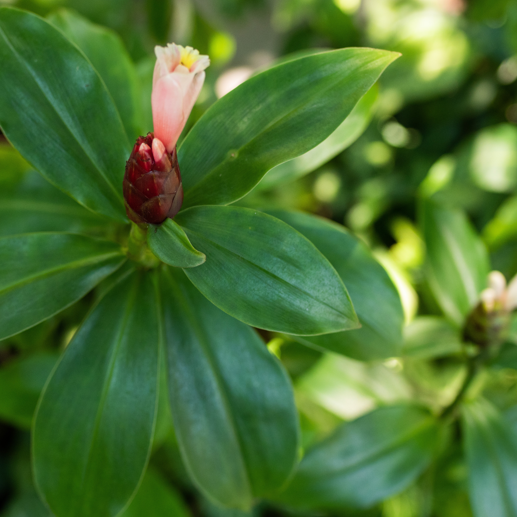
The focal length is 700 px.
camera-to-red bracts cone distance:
355 millimetres
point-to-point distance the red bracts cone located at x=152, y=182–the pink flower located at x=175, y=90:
47 millimetres
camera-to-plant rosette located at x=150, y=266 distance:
419 millimetres
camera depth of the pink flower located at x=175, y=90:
349 millimetres
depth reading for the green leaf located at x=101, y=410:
397 millimetres
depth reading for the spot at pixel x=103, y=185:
404 millimetres
